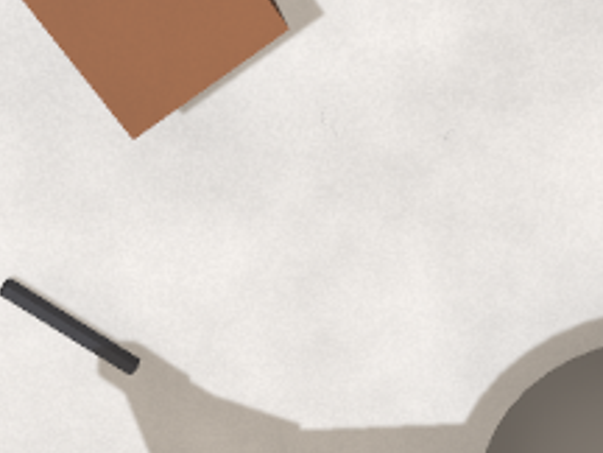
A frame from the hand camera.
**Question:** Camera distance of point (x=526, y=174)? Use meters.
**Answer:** 0.258

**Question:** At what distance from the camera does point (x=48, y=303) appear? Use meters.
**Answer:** 0.252

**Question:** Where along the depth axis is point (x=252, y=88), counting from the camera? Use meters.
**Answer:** 0.243

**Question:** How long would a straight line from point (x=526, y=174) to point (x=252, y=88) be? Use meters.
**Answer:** 0.055

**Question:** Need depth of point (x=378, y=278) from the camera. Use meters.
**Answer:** 0.262

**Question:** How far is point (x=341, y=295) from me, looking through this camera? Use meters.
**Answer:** 0.263

